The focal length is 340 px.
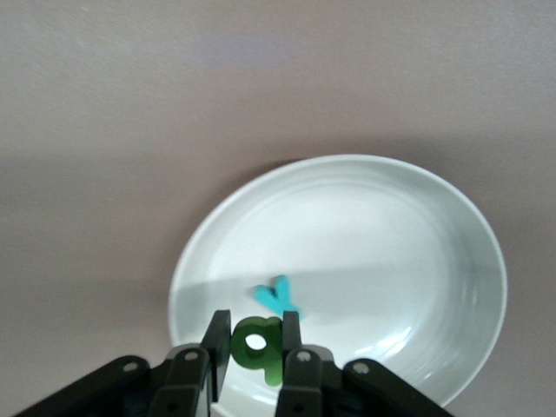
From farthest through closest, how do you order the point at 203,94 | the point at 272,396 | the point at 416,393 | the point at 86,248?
1. the point at 272,396
2. the point at 86,248
3. the point at 203,94
4. the point at 416,393

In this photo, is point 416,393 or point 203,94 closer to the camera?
point 416,393

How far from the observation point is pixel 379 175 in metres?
0.18

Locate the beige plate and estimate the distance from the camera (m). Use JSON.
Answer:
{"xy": [390, 226], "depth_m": 0.201}

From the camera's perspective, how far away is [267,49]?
0.17m

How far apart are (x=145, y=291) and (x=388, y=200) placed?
16.1cm

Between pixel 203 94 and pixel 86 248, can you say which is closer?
pixel 203 94

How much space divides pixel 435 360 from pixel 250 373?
12.5 centimetres

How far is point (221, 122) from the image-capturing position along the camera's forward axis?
185 millimetres

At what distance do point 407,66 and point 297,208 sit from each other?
98 mm

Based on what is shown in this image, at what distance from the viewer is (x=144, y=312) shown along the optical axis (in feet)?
0.72

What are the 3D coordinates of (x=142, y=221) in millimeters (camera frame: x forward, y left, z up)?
(201, 82, -7)

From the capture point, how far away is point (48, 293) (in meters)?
0.21

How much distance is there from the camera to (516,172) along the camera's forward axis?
200mm

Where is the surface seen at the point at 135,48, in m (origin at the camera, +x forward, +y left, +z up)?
(0.173, 0.075, 0.084)

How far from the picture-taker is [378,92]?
18.4 centimetres

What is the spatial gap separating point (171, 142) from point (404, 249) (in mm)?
152

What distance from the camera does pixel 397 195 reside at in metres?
0.19
